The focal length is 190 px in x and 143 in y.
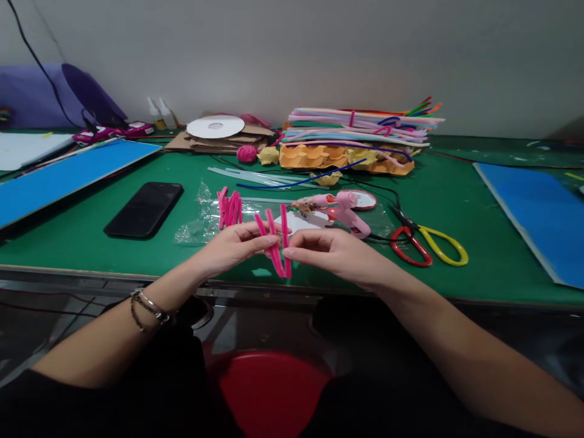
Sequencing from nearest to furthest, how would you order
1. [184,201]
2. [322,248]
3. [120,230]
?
[322,248], [120,230], [184,201]

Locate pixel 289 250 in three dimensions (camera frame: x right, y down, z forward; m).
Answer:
(-0.004, 0.043, 0.199)

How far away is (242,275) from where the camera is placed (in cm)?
26.2

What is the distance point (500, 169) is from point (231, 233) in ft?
2.28

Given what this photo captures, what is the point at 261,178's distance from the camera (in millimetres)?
418

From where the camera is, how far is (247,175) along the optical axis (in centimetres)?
41.8

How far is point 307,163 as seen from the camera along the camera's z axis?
0.46m

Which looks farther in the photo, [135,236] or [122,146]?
[122,146]

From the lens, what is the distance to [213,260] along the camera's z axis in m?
0.19

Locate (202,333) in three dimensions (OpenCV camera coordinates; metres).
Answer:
(-0.379, 0.643, 0.761)

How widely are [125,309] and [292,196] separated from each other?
1.117ft

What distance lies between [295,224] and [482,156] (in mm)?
609

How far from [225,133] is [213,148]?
5.8 cm

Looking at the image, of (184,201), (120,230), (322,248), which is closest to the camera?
(322,248)

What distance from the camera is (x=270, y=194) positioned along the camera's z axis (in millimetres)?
395

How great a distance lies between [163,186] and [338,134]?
417 millimetres

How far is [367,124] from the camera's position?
47.4 centimetres

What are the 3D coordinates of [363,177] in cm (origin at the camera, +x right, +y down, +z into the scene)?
(15.7, -12.6, 48.0)

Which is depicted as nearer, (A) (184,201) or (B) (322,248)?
(B) (322,248)

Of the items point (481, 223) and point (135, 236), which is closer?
point (135, 236)

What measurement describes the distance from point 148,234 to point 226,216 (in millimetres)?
131

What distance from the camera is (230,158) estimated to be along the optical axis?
467mm

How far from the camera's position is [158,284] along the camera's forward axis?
0.601 feet
